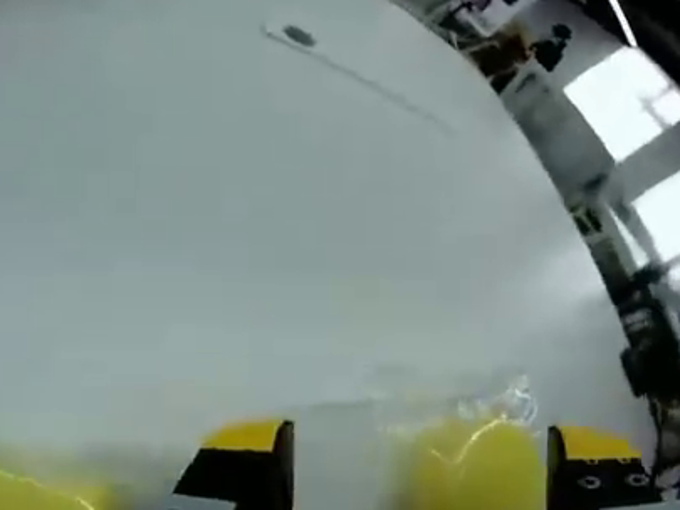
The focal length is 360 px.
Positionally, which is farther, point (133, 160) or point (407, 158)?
point (407, 158)

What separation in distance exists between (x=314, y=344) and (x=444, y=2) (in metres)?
2.683

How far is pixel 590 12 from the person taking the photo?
3.624m

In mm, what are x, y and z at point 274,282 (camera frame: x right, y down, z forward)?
(-33, 14, 176)

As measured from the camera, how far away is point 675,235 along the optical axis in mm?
2733

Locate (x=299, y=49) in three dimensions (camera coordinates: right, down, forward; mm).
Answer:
(-51, -206, 318)

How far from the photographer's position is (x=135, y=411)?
108 mm

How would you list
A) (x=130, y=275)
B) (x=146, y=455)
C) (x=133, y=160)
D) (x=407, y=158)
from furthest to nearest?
1. (x=407, y=158)
2. (x=133, y=160)
3. (x=130, y=275)
4. (x=146, y=455)

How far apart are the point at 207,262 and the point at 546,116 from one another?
3.367 ft

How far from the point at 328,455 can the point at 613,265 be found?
2.129m

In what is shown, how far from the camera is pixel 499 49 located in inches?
86.56

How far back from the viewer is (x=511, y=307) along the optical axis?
30.1 centimetres

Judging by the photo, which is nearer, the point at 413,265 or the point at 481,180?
the point at 413,265

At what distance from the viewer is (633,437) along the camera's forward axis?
1.116 ft

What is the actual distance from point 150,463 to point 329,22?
500 millimetres

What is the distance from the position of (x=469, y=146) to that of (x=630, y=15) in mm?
4933

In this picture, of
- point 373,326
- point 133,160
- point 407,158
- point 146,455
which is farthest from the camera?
point 407,158

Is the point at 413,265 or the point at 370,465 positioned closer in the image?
the point at 370,465

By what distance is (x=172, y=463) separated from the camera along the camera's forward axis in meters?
0.105

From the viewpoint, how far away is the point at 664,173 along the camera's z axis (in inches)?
113.56

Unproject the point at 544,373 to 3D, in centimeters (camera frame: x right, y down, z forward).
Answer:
(18.6, 11.3, 27.7)

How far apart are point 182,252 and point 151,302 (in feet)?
0.095

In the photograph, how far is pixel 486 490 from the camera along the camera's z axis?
12.3 centimetres
